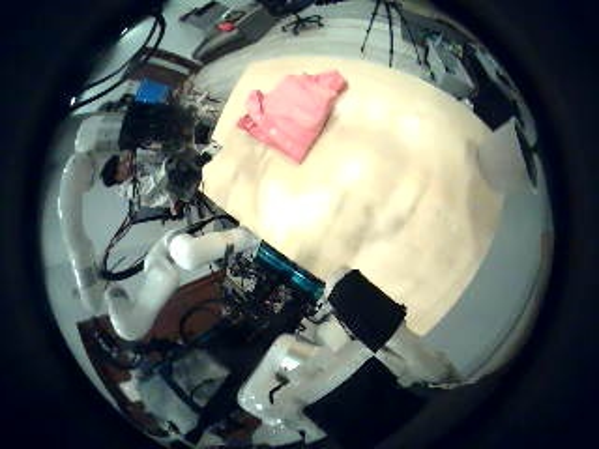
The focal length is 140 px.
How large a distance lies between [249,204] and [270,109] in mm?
348

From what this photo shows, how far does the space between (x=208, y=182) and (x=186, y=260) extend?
460mm

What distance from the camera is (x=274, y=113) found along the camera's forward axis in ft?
1.252

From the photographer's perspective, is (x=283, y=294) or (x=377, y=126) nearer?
(x=377, y=126)

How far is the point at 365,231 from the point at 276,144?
38.8 centimetres

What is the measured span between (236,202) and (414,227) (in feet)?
2.030

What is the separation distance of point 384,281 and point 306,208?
0.324 meters

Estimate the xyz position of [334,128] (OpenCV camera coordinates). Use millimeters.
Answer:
(116, -277, 365)

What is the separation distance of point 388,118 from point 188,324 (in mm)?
2105

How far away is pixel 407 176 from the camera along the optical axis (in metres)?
0.298

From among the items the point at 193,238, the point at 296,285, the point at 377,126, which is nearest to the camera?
the point at 377,126

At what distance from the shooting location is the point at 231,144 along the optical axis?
0.545 meters

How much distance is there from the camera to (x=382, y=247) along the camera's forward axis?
346 millimetres

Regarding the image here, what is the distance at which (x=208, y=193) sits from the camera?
25.24 inches

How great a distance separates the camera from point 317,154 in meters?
0.397

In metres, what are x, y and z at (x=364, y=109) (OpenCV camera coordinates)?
(0.203, -0.328, 0.318)

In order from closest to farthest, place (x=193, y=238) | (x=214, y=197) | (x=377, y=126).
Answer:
(x=377, y=126) → (x=193, y=238) → (x=214, y=197)

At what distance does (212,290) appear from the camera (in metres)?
1.499

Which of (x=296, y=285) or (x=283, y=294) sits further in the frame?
(x=283, y=294)

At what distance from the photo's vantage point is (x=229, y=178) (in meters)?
0.563

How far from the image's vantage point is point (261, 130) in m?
0.425

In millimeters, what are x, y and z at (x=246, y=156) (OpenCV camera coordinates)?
(-194, -256, 511)

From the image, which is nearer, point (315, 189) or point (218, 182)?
point (315, 189)
